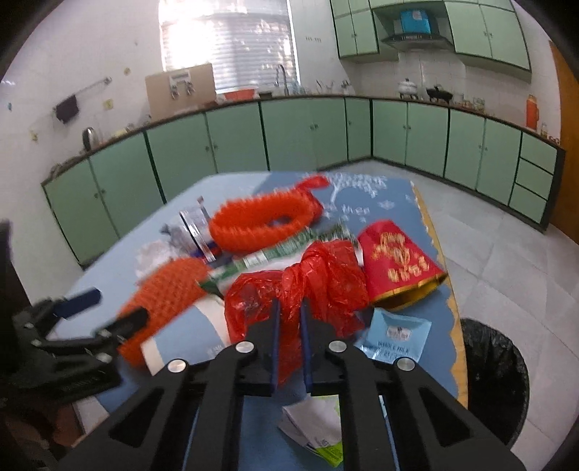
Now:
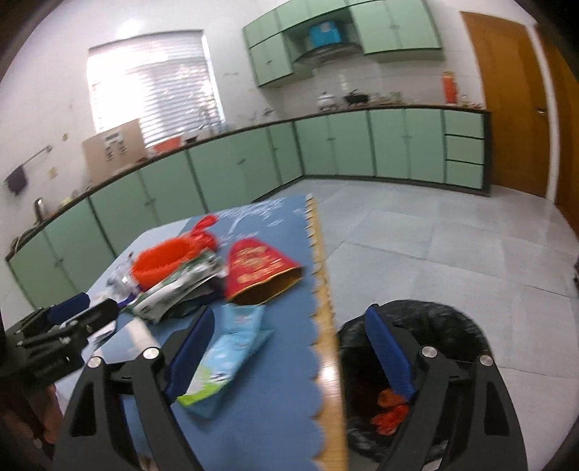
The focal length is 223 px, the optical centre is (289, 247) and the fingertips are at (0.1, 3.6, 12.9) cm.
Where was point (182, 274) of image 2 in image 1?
[304, 247]
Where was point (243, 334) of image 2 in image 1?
[396, 353]
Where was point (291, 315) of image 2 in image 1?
[434, 331]
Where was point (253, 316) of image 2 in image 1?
[415, 332]
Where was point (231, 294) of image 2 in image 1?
[379, 293]
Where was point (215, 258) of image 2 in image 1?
[350, 235]
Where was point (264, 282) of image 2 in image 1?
[417, 286]
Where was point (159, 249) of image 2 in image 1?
[258, 204]
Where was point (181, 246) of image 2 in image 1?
[291, 206]
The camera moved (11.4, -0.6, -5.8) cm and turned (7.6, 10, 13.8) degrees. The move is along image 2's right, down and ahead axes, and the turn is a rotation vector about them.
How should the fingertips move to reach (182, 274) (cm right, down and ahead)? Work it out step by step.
In image 1: (304, 247)
Lens distortion: too large to triangulate
Depth by eye: about 24.9 cm
Right of the camera: about -13.2 cm
Down from the camera: about 3.3 cm
From the fingertips = (right, down, depth) - fingertips = (-13.2, 3.3, 24.9) - (0.1, 3.6, 12.9) = (-13.3, -0.3, 12.0) cm
If I closed now, would that point be between the fingertips? no
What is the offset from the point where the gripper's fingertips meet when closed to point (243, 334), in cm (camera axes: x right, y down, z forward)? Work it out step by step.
In image 1: (396, 353)
Lens distortion: too large to triangulate
Depth by eye: about 19.0 cm
Right of the camera: about -4.2 cm
Down from the camera: about 7.9 cm
From the fingertips = (right, down, depth) - fingertips = (-4.2, 7.9, 19.0) - (0.1, 3.6, 12.9) = (-4.3, 4.3, 6.1) cm
If I closed now, would that point be between the fingertips? no
